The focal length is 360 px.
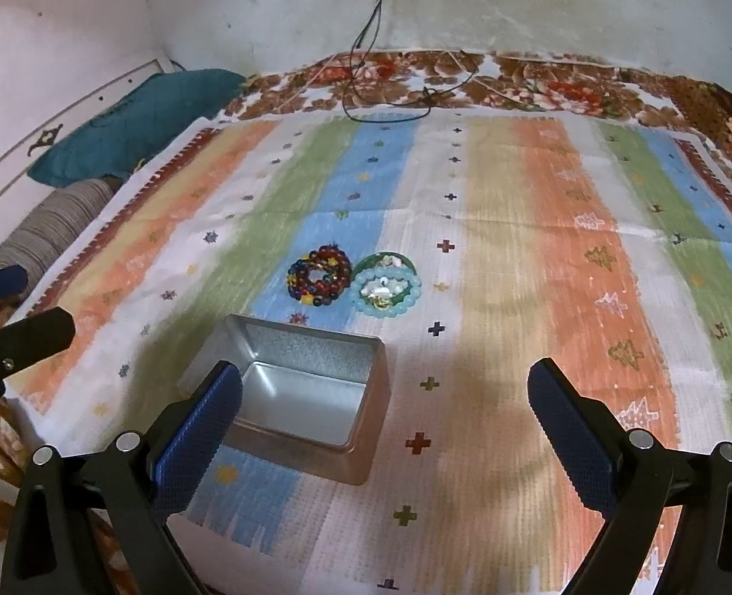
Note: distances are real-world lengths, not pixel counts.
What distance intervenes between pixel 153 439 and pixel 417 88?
937 mm

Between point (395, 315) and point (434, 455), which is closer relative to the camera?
point (434, 455)

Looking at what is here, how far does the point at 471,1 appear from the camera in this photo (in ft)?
2.34

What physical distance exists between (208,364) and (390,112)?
67.7 centimetres

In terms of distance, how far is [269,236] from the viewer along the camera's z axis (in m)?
0.48

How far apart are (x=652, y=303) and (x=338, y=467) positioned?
35.5 centimetres

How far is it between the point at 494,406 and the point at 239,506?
0.22 m

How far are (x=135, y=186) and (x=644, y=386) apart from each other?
0.96 m

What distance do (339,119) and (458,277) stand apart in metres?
0.53

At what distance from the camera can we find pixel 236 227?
50.3cm

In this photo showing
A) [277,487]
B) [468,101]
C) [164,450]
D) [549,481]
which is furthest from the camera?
[468,101]

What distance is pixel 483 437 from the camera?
252mm

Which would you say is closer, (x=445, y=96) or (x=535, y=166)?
(x=535, y=166)

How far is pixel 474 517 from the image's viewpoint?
0.677 ft

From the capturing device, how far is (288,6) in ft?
2.74

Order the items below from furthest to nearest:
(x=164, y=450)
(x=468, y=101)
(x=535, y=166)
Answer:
(x=468, y=101)
(x=535, y=166)
(x=164, y=450)

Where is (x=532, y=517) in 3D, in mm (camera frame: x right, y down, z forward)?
(111, 156, 197)

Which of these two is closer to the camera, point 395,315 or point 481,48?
point 395,315

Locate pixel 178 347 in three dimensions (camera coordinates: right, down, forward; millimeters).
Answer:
(-207, 57, 357)

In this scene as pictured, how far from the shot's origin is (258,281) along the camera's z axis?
1.377 feet

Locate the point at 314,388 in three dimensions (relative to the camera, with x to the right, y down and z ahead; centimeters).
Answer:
(-4.6, 8.0, 31.1)

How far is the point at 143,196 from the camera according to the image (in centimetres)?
66.1

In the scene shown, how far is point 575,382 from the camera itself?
26.9 centimetres
